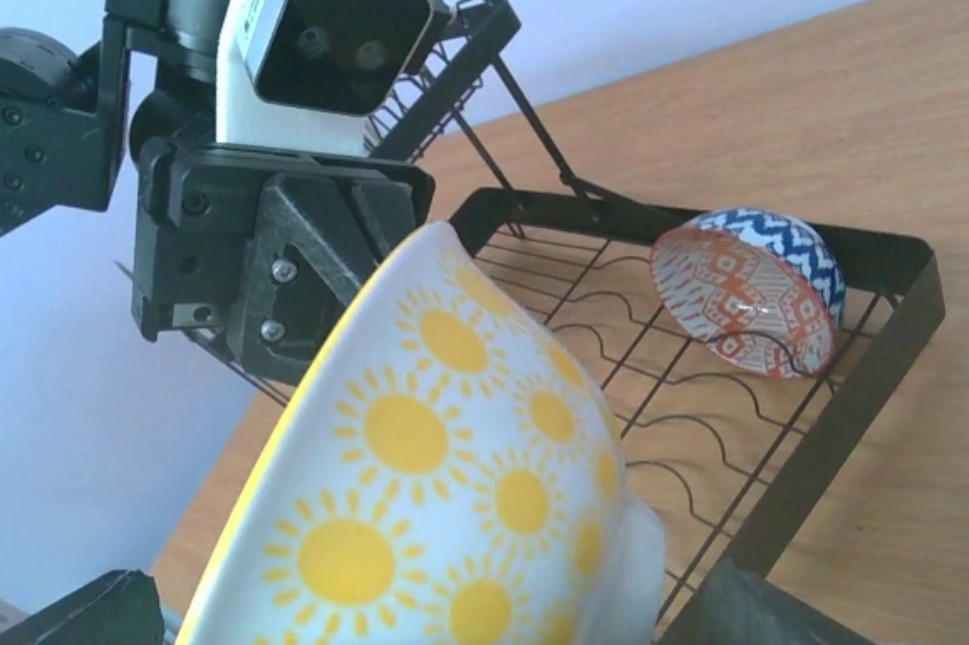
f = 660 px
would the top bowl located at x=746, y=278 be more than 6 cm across Yes
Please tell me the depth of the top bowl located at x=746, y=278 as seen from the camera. ~423 mm
